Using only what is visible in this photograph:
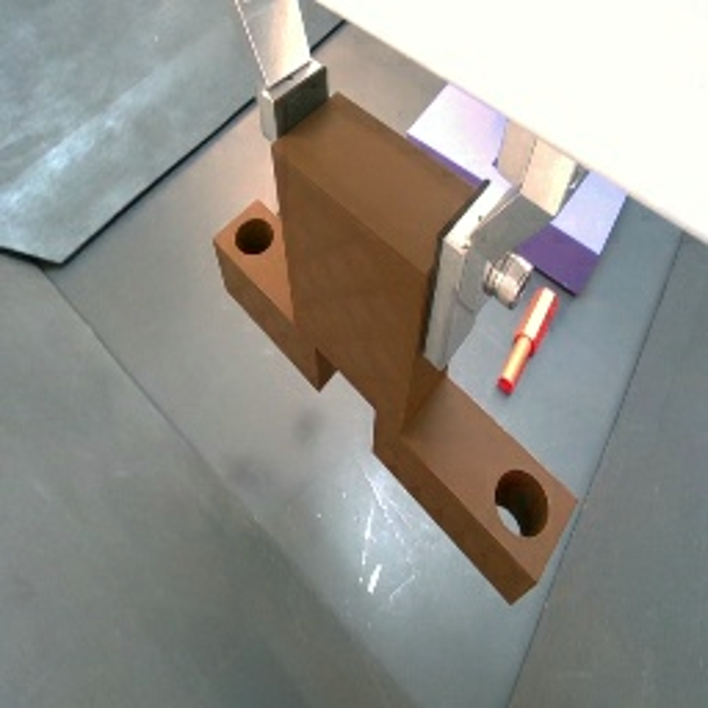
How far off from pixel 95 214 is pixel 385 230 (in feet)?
1.635

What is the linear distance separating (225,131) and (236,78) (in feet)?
0.197

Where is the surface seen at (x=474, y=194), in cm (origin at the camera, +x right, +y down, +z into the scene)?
(3.6, -3.4, 12.2)

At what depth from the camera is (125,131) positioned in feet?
1.700

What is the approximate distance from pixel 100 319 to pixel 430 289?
1.456 feet

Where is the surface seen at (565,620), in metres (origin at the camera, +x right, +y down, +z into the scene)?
(0.165, 0.151, 0.321)

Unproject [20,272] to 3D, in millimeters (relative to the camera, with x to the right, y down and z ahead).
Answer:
(-341, -64, 448)

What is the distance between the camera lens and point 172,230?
50.8 centimetres

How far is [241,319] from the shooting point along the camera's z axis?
1.498 ft

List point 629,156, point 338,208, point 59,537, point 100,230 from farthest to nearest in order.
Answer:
point 100,230 → point 59,537 → point 338,208 → point 629,156

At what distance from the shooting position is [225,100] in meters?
0.581

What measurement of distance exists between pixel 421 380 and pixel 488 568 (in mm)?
65

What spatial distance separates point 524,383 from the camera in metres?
0.426

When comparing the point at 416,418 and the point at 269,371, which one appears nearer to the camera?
the point at 416,418

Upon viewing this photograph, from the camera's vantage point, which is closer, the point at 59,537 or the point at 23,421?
the point at 59,537

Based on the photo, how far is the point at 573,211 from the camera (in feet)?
1.467

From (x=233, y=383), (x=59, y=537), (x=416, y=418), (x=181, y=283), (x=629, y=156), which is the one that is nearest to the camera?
(x=629, y=156)

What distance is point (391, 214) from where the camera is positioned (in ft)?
0.393

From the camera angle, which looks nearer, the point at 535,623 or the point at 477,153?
the point at 535,623

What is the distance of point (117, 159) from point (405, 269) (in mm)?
517

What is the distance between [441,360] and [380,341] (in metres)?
0.022

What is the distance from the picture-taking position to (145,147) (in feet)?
1.736

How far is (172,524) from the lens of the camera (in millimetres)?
318
